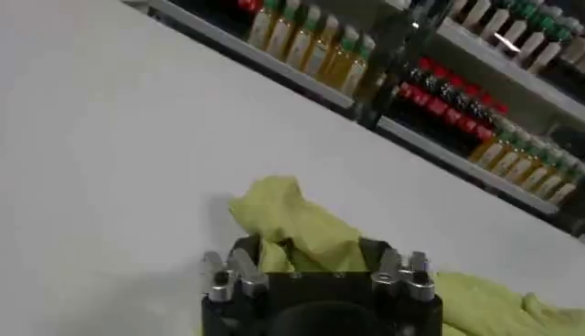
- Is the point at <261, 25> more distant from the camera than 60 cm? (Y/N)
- Y
